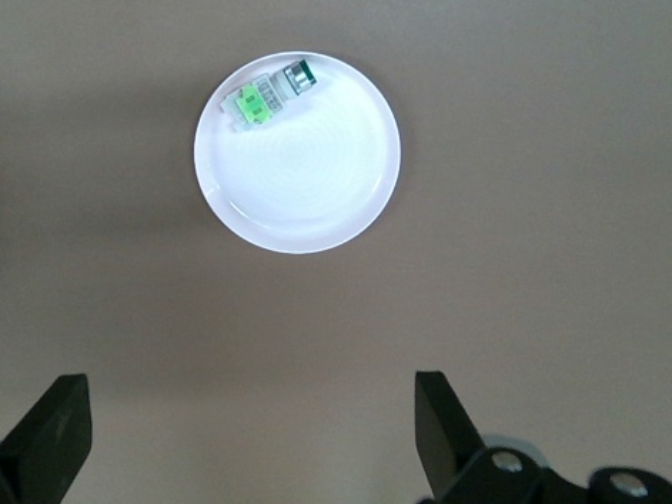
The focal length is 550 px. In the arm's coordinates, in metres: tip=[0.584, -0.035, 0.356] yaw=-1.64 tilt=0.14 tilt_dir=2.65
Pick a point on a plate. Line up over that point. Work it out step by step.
Plate: pixel (300, 183)
Spot straight below the gripper: (294, 154)
Gap right in the picture ~ 0.005 m
Gap up in the picture ~ -0.028 m
Picture right, in the arm's axes = (cos(yaw), sin(yaw)) = (cos(-1.64), sin(-1.64)) = (-0.069, -0.998)
Picture up, in the arm's axes = (-sin(yaw), cos(yaw)) = (0.998, -0.069)
Move = gap right * picture right + gap up * picture up = 0.005 * (-0.069, -0.998) + (-0.028) * (0.998, -0.069) = (-0.028, -0.003) m
New position = tip + move = (0.584, -0.035) + (-0.028, -0.003) = (0.556, -0.038) m
Distance to move = sqrt((-0.028)**2 + (-0.003)**2) = 0.028 m
Lined up before the move (within 0.02 m)? 0.028 >= 0.02, so no
